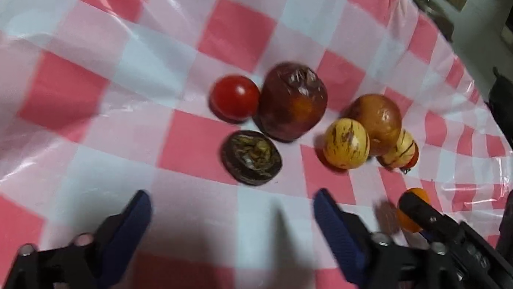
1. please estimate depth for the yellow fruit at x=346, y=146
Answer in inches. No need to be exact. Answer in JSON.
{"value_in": 7}
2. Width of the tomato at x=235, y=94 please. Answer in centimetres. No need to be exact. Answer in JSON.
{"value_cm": 4}
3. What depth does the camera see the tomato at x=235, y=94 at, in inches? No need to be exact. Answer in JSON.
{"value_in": 7}
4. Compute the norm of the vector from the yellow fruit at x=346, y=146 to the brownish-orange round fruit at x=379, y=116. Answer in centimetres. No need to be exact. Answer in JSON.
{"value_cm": 6}
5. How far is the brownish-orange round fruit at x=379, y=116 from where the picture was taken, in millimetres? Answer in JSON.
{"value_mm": 192}
